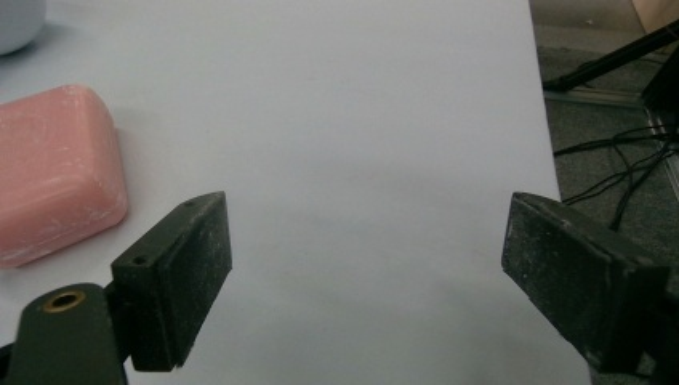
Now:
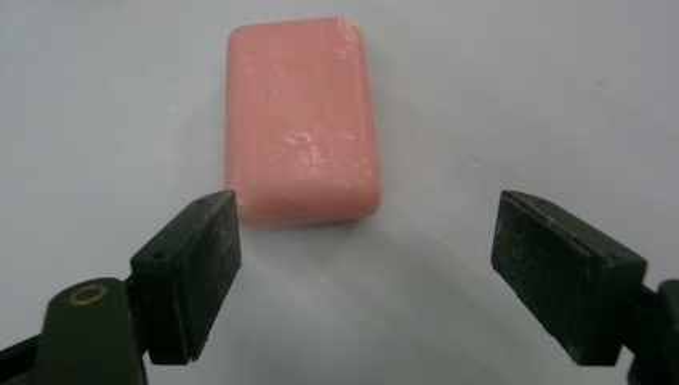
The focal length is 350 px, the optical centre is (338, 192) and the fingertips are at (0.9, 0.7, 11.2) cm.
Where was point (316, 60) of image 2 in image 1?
[40, 112]
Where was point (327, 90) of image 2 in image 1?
[47, 127]
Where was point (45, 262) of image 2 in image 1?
out of view
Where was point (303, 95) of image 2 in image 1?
[24, 136]
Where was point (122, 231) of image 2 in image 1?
out of view
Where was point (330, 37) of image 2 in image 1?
[55, 97]
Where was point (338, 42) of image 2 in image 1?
[62, 97]
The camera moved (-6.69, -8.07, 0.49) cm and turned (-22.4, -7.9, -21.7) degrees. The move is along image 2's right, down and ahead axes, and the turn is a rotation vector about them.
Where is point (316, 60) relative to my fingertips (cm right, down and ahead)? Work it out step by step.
Match in image 1: (40, 112)
Lens distortion: small
Without the rotation = (40, 112) rotated by (22.4, 7.9, 21.7) degrees = (136, -155)
Parallax in y = -155 − 60 = -215 px
Pixels from centre = -155 − 192 = -347 px
Depth = (focal length × move down − pixels from centre × move ahead) / parallax = (350 × (-8.07) − (-347) × 0.49) / (-215) = (-2824.5 − (-170.03)) / (-215) = -2654.47 / (-215) = 12.3 cm
Right of the camera = (x − centre x) × depth / focal length = (316 − 338) × 12.3 / 350 = -0.8 cm
Down from the camera = (y − centre y) × depth / focal length = (60 − 192) × 12.3 / 350 = -4.6 cm
Offset = (right, down, depth) − fingertips = (-0.8, -4.6, 12.3) − (0.9, 0.7, 11.2) = (-1.7, -5.3, 1.1) cm
If I closed now, would that point be between the fingertips? no
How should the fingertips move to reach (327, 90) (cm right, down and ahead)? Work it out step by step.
Match in image 1: (47, 127)
Lens distortion: small
Without the rotation = (47, 127) rotated by (22.4, 7.9, 21.7) degrees = (141, -132)
Parallax in y = -132 − 90 = -222 px
Pixels from centre = -132 − 192 = -324 px
Depth = (focal length × move down − pixels from centre × move ahead) / parallax = (350 × (-8.07) − (-324) × 0.49) / (-222) = (-2824.5 − (-158.76)) / (-222) = -2665.74 / (-222) = 12.0 cm
Right of the camera = (x − centre x) × depth / focal length = (327 − 338) × 12.0 / 350 = -0.4 cm
Down from the camera = (y − centre y) × depth / focal length = (90 − 192) × 12.0 / 350 = -3.5 cm
Offset = (right, down, depth) − fingertips = (-0.4, -3.5, 12.0) − (0.9, 0.7, 11.2) = (-1.3, -4.2, 0.8) cm
If I closed now, would that point be between the fingertips? no
